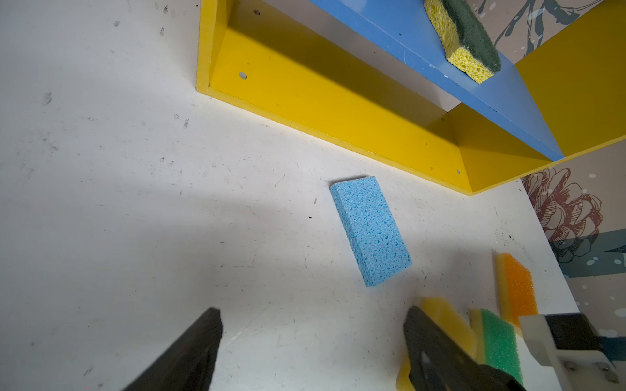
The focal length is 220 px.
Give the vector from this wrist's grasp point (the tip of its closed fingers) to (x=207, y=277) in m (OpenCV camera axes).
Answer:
(-0.088, 0.018, 0.090)

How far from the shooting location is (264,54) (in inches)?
11.78

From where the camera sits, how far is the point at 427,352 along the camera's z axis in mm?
77

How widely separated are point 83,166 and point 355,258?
0.873 ft

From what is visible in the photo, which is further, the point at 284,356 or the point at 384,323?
the point at 384,323

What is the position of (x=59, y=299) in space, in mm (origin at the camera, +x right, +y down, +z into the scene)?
(-164, 66, 143)

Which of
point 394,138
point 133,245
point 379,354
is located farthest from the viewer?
point 394,138

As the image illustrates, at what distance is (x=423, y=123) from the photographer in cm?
44.2

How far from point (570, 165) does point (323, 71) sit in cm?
72.6

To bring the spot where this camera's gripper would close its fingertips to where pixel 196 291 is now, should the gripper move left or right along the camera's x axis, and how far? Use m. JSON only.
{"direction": "left", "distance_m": 0.094}

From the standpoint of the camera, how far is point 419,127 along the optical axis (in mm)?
428

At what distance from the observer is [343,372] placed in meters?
0.209

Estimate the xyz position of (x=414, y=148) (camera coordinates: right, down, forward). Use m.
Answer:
(0.184, -0.071, 0.393)

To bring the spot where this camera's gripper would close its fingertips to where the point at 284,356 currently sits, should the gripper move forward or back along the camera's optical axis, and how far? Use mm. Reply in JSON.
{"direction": "forward", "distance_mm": 95}

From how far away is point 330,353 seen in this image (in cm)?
20.9

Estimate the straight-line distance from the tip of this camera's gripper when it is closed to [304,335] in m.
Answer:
0.133

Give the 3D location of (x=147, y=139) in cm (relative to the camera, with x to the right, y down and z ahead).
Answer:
(-15.2, -4.5, 20.3)

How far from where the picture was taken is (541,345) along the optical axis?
189mm

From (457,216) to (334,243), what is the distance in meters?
0.281

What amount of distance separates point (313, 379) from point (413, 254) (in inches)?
7.81

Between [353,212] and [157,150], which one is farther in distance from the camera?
[353,212]

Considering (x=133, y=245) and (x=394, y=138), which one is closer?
(x=133, y=245)

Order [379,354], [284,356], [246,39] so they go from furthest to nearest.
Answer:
[246,39]
[379,354]
[284,356]

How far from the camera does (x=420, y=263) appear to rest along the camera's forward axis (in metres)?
0.312

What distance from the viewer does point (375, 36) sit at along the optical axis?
0.601 feet

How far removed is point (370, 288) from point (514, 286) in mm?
301

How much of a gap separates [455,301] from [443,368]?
31.3 cm
